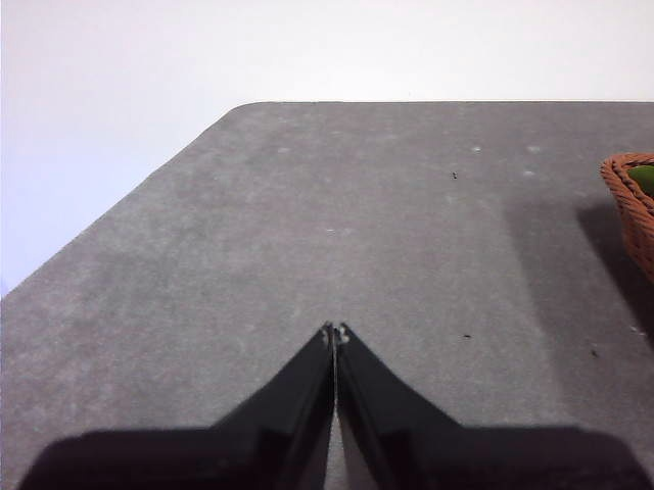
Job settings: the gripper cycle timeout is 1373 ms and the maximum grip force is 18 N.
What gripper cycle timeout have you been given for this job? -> The gripper cycle timeout is 1373 ms.
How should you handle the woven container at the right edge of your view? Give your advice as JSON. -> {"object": "woven container", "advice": "Move the camera right to see all of it first, then grip the rim gently and keep it level so nothing inside spills."}
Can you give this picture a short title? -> Mostly Bare Grey Surface
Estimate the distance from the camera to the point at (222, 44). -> 0.724 m
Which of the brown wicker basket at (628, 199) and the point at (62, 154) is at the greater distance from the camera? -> the point at (62, 154)
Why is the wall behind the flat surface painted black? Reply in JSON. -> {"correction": "The wall behind the surface is not black; it looks white."}
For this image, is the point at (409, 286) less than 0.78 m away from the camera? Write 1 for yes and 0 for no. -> 1
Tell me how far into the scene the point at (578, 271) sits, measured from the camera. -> 0.351 m
